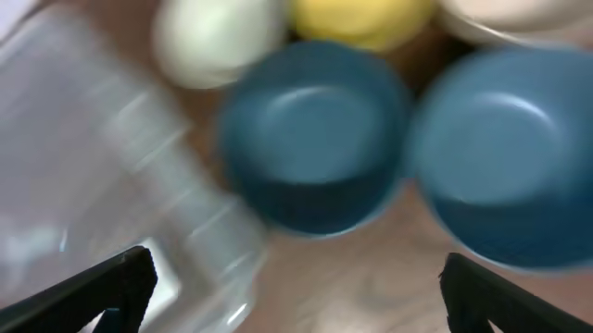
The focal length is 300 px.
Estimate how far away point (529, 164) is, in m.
0.27
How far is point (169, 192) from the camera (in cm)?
33.7
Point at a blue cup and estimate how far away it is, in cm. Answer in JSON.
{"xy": [318, 106], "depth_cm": 30.5}
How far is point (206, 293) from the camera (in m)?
0.33
